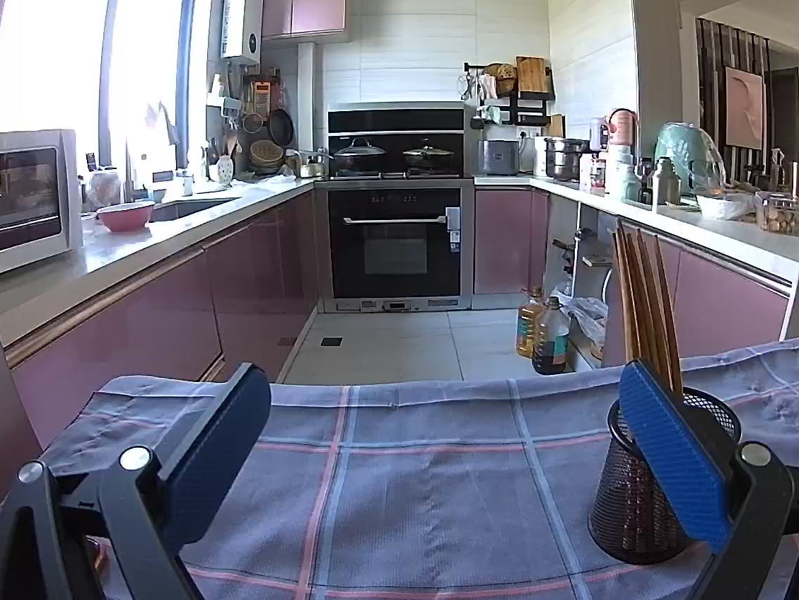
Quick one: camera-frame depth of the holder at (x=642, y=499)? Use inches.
8.1 in
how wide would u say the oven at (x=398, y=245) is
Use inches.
33.5 in
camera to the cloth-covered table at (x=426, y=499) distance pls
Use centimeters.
28.2 cm
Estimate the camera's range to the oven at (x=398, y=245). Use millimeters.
2440 mm
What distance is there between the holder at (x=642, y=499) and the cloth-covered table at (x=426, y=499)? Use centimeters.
15.6 cm
